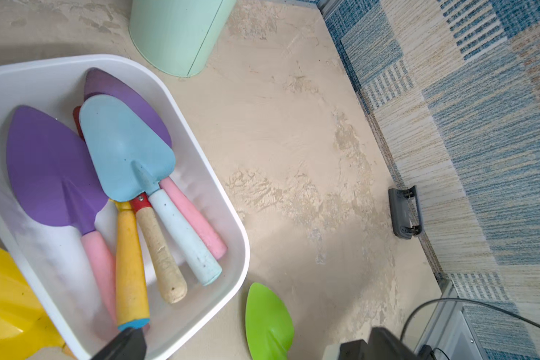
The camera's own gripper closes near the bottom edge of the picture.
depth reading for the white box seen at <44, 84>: 0.210 m
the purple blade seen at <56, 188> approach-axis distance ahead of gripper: 0.143 m
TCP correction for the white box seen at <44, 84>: left by 0.183 m / up by 0.078 m
